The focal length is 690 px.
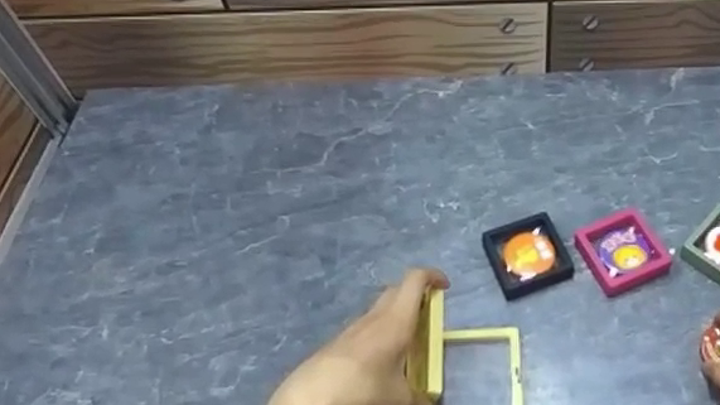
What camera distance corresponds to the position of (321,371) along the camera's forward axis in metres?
0.45

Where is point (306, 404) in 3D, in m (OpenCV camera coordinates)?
(-0.029, 0.120, 0.434)

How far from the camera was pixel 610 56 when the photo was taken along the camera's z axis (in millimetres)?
769

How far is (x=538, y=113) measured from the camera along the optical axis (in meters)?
0.77

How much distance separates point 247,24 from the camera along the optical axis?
0.81 m

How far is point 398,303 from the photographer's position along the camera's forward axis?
512mm

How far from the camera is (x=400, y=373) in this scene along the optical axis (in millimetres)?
488

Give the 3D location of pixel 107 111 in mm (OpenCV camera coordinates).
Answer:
(-289, -110, 887)

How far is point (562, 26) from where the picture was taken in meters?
0.74

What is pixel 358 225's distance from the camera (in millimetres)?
721

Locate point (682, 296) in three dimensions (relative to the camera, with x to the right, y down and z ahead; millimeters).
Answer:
(300, 90, 604)

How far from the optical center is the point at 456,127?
0.78 meters
